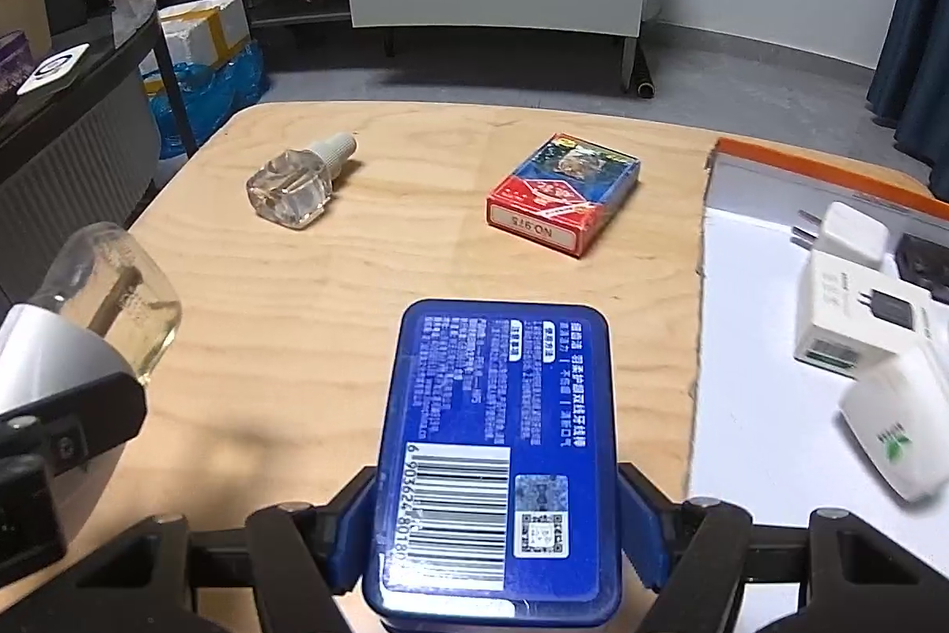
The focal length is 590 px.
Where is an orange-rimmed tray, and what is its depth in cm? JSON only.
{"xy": [751, 352], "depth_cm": 25.8}
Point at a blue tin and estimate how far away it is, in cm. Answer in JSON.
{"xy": [498, 439], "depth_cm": 12.4}
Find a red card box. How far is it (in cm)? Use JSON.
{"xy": [561, 194], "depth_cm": 30.7}
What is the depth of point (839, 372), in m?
0.246
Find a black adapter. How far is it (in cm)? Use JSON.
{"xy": [929, 261], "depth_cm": 27.3}
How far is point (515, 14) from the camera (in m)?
1.021
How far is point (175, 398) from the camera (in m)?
0.242
